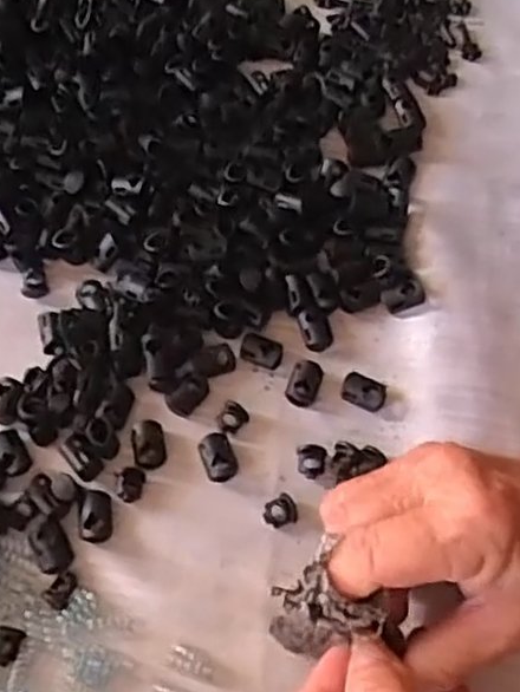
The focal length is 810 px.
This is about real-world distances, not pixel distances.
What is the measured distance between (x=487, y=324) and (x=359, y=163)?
0.107 metres

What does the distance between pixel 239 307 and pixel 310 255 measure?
0.047 metres

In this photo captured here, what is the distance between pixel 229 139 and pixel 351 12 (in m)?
0.112

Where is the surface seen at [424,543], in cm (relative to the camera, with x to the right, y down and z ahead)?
(5.4, 6.5, 27.3)

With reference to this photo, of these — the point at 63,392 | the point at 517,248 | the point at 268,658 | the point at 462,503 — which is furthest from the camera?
the point at 517,248

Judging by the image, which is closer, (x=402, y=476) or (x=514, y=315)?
(x=402, y=476)

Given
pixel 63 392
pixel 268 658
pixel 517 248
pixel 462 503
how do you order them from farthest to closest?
pixel 517 248 > pixel 63 392 > pixel 268 658 > pixel 462 503

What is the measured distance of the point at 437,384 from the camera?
36.6 centimetres

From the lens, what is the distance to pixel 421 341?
0.379 m

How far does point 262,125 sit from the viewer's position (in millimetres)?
424

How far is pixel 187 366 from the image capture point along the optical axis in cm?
37.4

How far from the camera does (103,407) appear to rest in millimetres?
360

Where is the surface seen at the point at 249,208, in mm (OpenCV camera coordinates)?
(-5, -70, 404)

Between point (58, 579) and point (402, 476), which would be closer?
point (402, 476)

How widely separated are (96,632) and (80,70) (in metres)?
0.287

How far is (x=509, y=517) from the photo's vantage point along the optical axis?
27.0 centimetres

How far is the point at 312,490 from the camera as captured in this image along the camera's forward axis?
1.157 ft

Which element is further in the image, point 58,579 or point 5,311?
point 5,311

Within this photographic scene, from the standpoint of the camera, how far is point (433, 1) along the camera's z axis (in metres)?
0.463

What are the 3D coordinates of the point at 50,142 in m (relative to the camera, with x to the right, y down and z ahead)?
(-0.112, -0.109, 0.422)

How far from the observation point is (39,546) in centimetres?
33.5

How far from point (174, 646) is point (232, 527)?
0.168 feet

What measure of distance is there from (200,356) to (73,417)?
0.206 feet
